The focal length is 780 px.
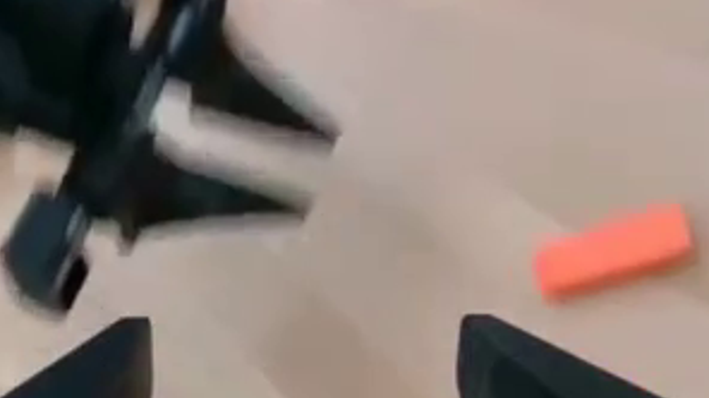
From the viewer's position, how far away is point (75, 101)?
0.969 ft

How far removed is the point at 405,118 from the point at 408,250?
0.264 ft

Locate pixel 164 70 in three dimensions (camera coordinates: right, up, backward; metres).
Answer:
(-0.081, 0.054, -0.322)

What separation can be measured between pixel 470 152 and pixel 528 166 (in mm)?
31

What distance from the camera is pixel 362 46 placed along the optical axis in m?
0.47

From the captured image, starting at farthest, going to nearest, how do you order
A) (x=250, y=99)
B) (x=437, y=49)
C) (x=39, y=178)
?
1. (x=39, y=178)
2. (x=437, y=49)
3. (x=250, y=99)

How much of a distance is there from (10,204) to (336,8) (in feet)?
0.96

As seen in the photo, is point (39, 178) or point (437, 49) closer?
point (437, 49)

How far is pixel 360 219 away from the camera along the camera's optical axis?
40.4 cm

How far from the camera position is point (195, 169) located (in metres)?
0.32

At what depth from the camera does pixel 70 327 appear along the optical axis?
1.540ft

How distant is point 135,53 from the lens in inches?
12.30

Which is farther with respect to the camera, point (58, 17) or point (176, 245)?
point (176, 245)

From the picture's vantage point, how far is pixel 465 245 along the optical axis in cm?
36.6

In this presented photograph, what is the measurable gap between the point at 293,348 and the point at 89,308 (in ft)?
0.53

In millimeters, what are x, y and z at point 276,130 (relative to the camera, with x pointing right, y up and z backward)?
(-37, 32, -364)

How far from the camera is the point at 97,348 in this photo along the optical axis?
8.9 cm

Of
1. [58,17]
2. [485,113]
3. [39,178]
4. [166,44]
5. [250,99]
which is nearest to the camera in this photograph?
[58,17]

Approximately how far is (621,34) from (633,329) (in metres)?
0.15

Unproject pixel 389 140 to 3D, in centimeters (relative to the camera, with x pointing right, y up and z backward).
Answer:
(1.7, 3.1, -42.2)

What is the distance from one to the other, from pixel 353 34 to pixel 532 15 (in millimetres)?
111

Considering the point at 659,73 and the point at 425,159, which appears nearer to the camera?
the point at 659,73

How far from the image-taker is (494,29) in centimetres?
42.6
